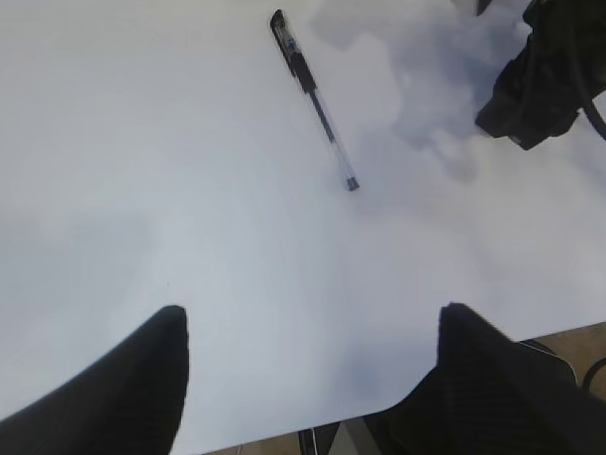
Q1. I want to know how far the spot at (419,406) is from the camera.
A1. 13.6 inches

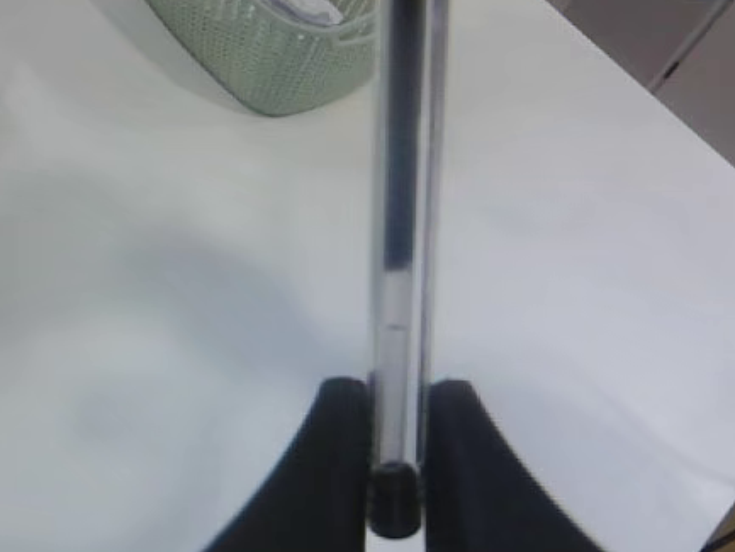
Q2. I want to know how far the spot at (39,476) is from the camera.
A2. 15.6 inches

